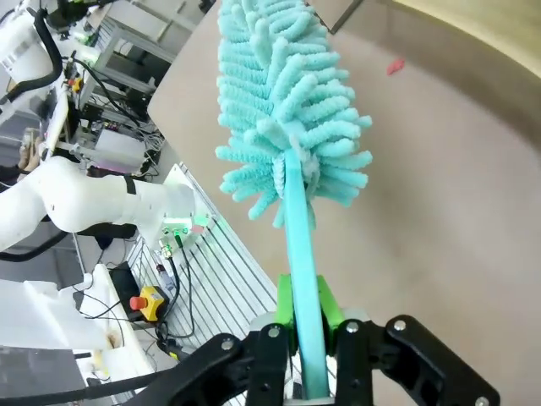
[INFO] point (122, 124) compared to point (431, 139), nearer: point (431, 139)
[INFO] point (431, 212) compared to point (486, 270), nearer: point (486, 270)
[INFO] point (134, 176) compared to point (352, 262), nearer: point (352, 262)
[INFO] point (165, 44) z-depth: 2.483 metres
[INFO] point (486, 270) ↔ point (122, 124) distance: 2.228 metres
